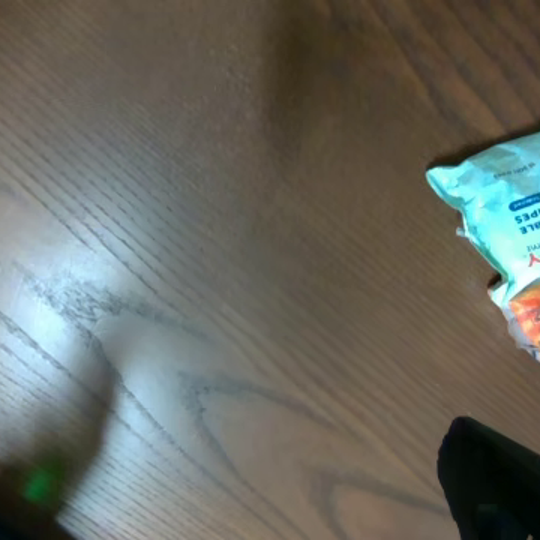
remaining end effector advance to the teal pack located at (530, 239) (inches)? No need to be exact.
6 inches

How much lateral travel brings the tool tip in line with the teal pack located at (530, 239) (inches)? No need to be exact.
6 inches to the right

